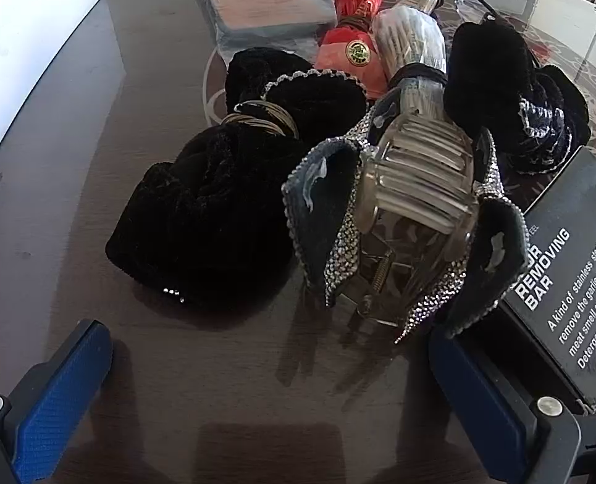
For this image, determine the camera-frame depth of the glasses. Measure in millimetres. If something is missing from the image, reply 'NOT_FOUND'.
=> NOT_FOUND
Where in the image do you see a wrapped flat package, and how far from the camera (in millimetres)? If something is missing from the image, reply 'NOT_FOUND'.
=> 259,4, 221 millimeters
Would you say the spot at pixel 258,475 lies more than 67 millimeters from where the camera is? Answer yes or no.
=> Yes.
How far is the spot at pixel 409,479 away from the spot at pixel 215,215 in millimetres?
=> 98 millimeters.
